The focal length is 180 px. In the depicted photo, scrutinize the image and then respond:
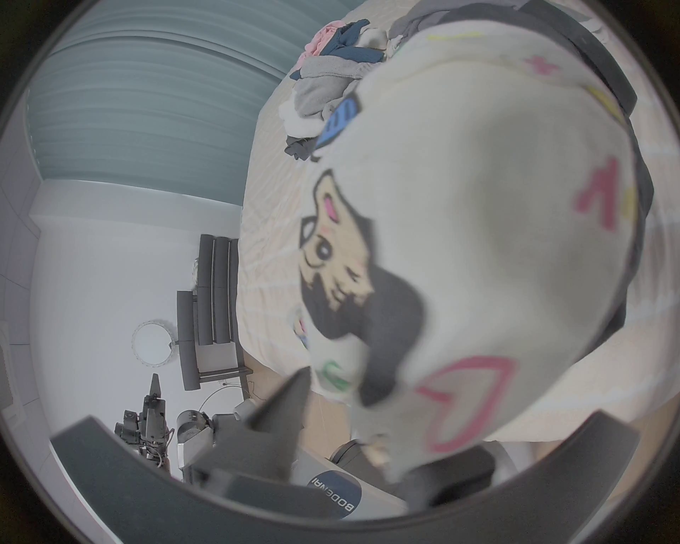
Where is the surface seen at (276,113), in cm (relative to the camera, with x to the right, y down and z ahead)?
(-29.6, -74.7, 66.6)

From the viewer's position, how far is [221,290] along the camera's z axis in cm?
179.2

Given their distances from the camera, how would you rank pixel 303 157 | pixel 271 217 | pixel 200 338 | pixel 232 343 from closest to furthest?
pixel 303 157 < pixel 271 217 < pixel 200 338 < pixel 232 343

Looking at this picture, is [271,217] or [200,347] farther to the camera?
[200,347]

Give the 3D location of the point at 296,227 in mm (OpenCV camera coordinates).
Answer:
(-96, -102, 402)

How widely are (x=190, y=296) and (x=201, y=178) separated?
1.241m

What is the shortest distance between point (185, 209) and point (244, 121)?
119.4 cm

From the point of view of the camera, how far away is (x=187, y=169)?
1.355 metres

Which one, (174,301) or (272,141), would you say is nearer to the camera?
(272,141)

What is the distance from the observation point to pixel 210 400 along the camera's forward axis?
155.3cm

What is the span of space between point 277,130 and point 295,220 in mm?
509

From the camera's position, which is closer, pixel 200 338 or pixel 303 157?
pixel 303 157

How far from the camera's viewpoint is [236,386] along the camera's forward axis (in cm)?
181.6

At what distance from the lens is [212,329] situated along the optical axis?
1.626 meters

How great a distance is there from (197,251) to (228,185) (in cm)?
91.1

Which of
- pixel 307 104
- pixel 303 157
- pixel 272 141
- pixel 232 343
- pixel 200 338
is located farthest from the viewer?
pixel 232 343

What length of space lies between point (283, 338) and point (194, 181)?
2120 mm

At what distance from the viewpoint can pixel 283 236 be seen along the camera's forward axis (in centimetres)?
44.3

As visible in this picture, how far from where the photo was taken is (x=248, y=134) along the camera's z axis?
1250mm

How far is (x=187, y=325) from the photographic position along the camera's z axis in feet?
4.789

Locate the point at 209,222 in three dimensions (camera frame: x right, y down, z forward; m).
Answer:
(-1.502, -0.580, 1.813)

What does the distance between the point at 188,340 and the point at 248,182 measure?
5.404 ft

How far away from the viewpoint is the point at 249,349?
0.589 metres
